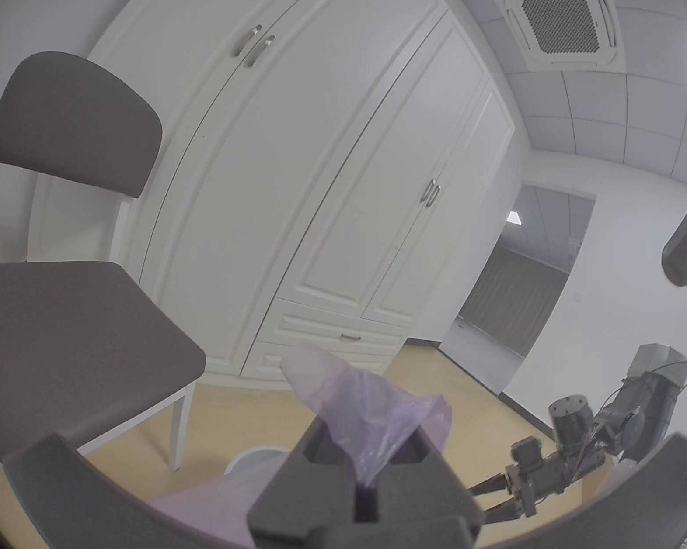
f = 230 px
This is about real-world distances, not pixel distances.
**Question:** Measure the straight-line distance from point [328, 182] to point [182, 333]. Roughly is fine.
**Answer:** 0.5 metres.

**Question:** What's the distance between point [400, 367] and point [498, 192]? Roughly is fine.
**Answer:** 2.1 metres.

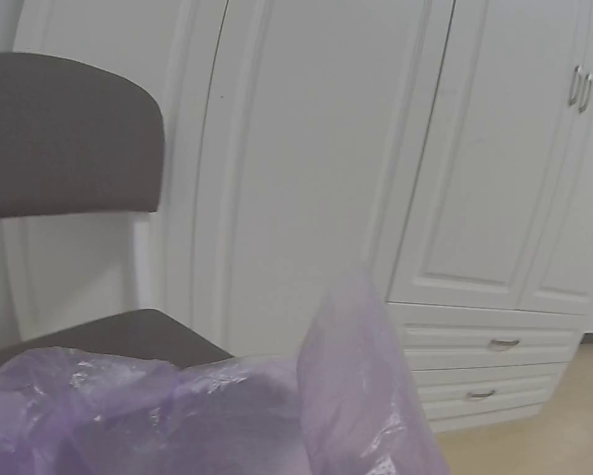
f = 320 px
**Question:** Measure the straight-line distance from point [347, 248] to point [195, 356]. Roughly is fine.
**Answer:** 0.3 metres.

**Question:** What's the distance between point [154, 101] and point [392, 62]? Roughly is fine.
**Answer:** 0.4 metres.

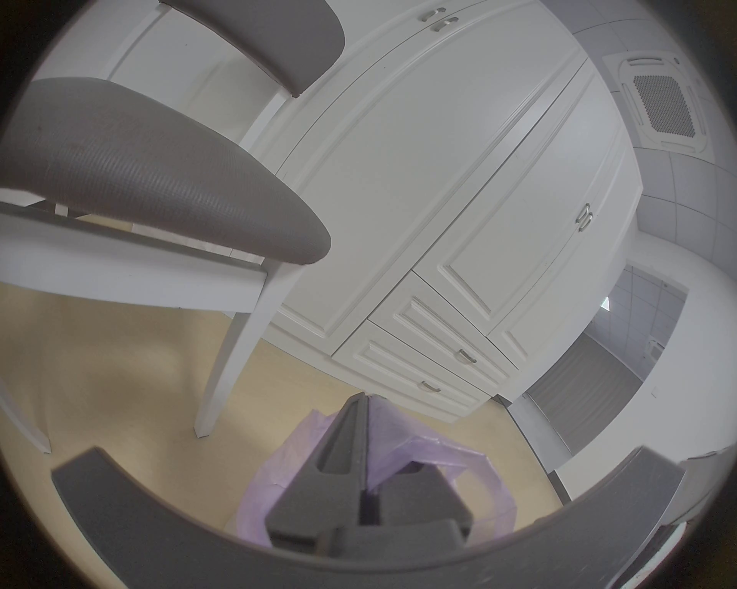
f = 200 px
**Question:** Measure the straight-line distance from point [405, 329] to point [480, 144]. Roughly is fine.
**Answer:** 0.5 metres.

**Question:** What's the distance between point [451, 382] and point [432, 134]? Roughly is fine.
**Answer:** 0.8 metres.

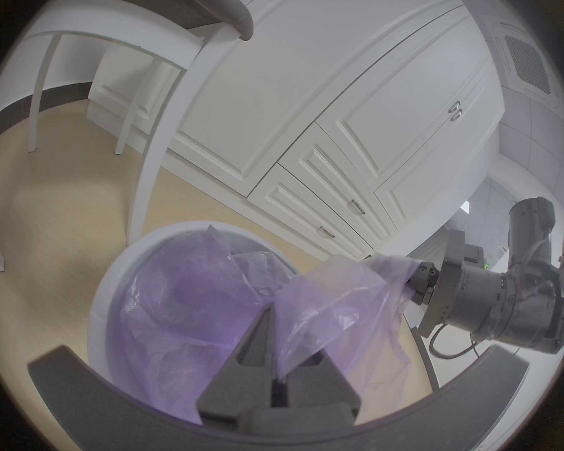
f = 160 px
**Question:** Measure the straight-line distance from point [148, 167] to point [323, 210]. Roughly is fine.
**Answer:** 0.6 metres.

**Question:** What's the distance between point [165, 165] and point [284, 97]? Roughly is fine.
**Answer:** 0.5 metres.

